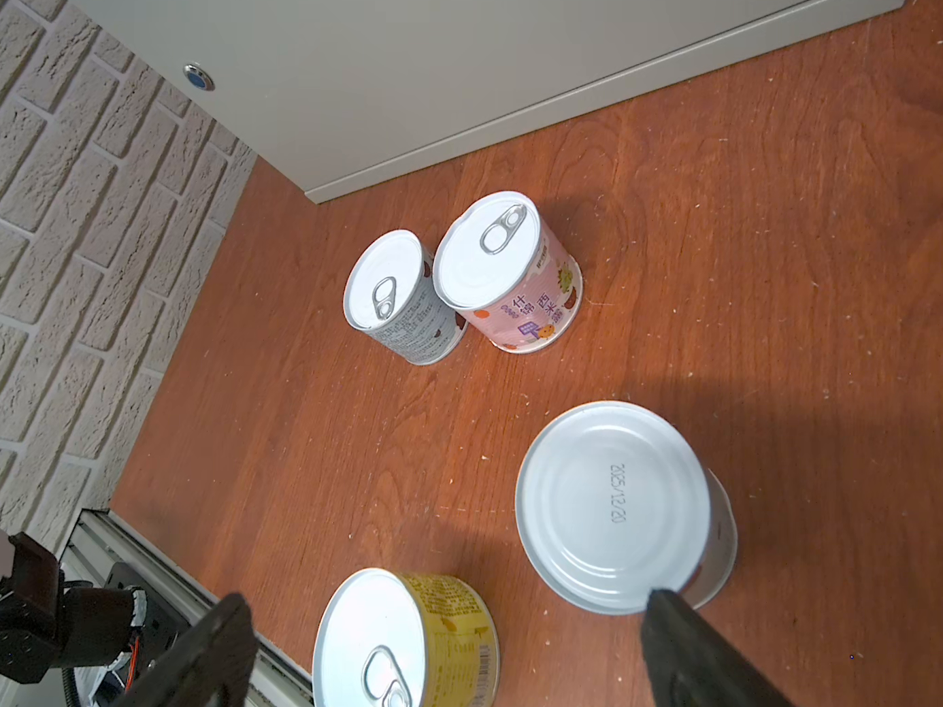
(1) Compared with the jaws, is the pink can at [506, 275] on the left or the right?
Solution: right
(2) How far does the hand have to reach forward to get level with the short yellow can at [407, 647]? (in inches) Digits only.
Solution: 2.7
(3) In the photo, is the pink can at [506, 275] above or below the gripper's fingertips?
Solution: above
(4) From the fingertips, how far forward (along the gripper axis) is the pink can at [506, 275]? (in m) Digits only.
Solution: 0.185
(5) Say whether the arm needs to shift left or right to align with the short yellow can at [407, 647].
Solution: left
